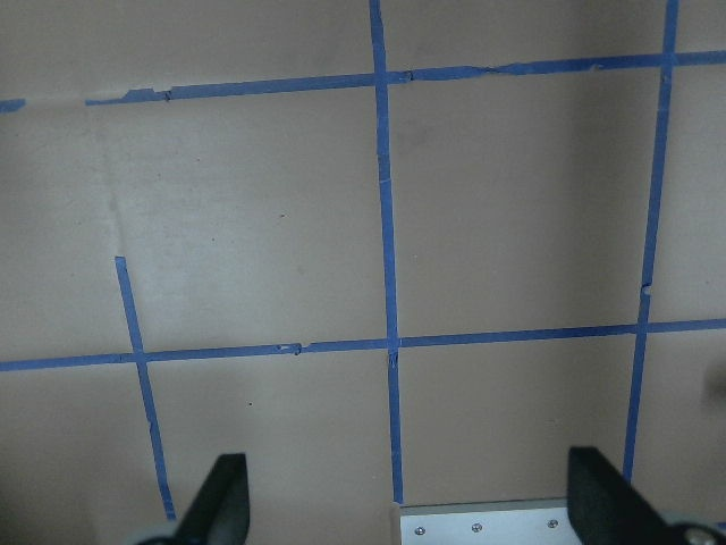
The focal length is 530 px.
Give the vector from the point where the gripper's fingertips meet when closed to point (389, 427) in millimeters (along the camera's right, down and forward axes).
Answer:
(13, 100, 379)

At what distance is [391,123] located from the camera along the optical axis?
1.480ft

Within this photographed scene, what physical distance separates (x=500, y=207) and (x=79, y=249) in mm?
385

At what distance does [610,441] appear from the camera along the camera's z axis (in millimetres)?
543

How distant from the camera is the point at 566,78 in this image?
17.31 inches

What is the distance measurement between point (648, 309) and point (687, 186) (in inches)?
4.62

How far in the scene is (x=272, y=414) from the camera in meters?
0.54

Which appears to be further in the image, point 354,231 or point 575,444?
point 575,444

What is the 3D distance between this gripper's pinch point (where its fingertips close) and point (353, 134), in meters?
0.34

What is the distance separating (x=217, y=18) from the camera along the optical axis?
16.82 inches

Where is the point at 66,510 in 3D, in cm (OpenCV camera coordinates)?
(-32.6, 25.9, 57.1)

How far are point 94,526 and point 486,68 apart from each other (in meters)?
0.61

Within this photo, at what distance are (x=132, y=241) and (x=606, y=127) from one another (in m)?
0.43

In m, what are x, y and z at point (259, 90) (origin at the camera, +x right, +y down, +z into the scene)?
(-0.089, -0.153, 0.443)

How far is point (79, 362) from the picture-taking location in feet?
1.70

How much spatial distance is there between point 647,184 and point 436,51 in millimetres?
219

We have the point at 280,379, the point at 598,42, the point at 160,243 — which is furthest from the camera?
the point at 280,379

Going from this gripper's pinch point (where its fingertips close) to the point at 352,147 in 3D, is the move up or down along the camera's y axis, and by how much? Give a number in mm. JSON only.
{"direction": "up", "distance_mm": 166}

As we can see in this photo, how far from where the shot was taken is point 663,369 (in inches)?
20.41

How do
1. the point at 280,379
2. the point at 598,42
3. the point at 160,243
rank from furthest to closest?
the point at 280,379 → the point at 160,243 → the point at 598,42

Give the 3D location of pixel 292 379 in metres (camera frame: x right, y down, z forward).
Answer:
(-0.073, 0.106, 0.523)

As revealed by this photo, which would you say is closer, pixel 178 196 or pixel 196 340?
pixel 178 196

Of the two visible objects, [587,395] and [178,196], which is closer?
[178,196]

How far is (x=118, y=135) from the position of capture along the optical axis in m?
0.46

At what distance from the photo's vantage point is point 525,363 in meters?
0.52

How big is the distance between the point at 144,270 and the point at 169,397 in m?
0.13

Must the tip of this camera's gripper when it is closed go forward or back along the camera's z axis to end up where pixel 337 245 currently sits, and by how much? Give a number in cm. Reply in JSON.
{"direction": "forward", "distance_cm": 32.3}
